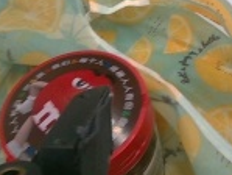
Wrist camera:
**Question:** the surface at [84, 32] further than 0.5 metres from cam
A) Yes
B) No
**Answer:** B)

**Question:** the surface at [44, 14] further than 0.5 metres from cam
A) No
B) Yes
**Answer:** A)

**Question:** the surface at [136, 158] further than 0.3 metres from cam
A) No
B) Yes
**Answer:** A)

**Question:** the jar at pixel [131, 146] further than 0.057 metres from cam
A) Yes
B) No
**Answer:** A)

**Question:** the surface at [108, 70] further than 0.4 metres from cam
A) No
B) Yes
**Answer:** A)

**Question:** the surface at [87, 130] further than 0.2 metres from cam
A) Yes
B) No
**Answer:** B)

